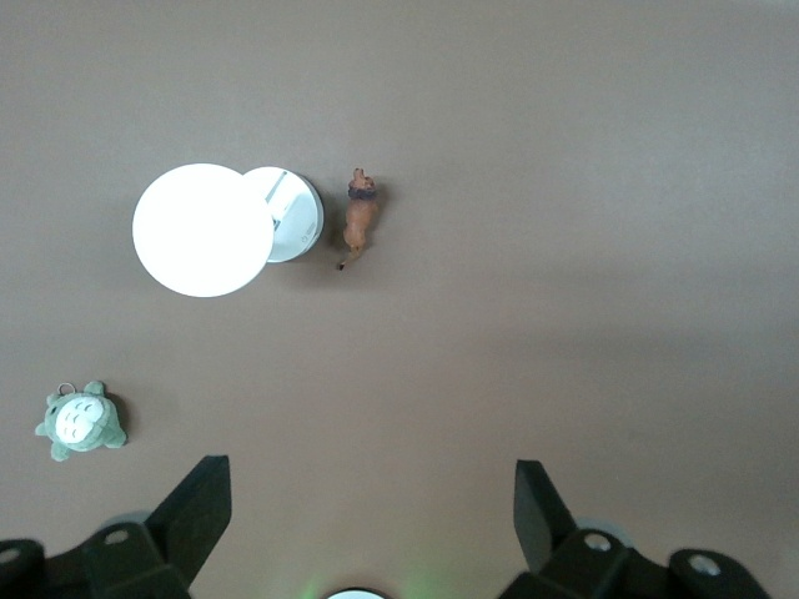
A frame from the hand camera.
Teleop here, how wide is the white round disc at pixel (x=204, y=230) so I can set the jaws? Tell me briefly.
Looks like 11.6 cm.
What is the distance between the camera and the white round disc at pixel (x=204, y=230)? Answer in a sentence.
It's about 41.7 cm away.
